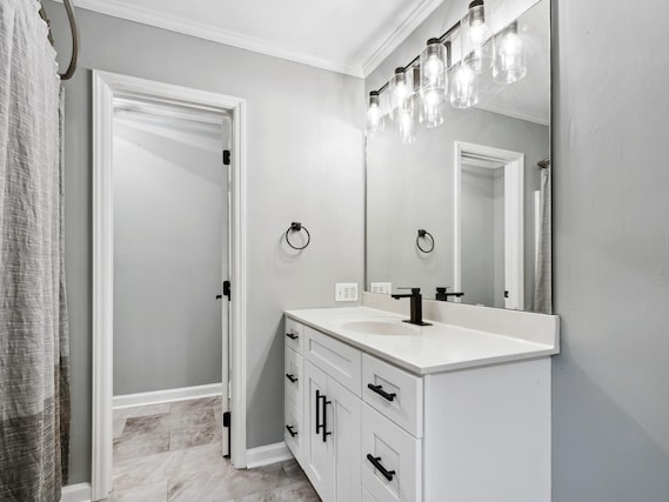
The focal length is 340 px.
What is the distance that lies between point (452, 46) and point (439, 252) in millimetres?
968

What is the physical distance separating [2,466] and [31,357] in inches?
11.0

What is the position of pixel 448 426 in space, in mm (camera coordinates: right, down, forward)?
(316, 488, 959)

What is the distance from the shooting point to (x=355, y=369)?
1.24 meters

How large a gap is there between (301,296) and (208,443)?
113cm

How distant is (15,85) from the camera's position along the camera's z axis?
93cm

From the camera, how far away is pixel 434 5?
1699mm

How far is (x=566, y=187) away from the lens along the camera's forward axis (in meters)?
1.15

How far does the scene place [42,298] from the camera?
3.38 ft

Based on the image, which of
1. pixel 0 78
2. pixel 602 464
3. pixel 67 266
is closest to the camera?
pixel 0 78

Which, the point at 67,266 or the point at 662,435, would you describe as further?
the point at 67,266

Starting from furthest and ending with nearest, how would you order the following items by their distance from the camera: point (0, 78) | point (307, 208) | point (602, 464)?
point (307, 208), point (602, 464), point (0, 78)

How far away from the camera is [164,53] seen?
181cm

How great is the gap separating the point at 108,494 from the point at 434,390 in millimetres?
1763

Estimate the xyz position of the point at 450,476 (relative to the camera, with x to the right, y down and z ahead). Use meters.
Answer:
(0.32, 0.63, 0.96)

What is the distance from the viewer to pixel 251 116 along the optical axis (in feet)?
6.49

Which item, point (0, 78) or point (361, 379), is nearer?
point (0, 78)

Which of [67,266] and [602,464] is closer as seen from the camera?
[602,464]

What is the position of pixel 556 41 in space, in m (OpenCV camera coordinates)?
(0.75, -0.71, 1.18)

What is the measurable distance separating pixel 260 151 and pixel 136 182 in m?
1.47

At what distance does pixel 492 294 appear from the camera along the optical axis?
1.42m

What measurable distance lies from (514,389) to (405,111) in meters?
1.50

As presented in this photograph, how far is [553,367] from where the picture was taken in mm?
1159
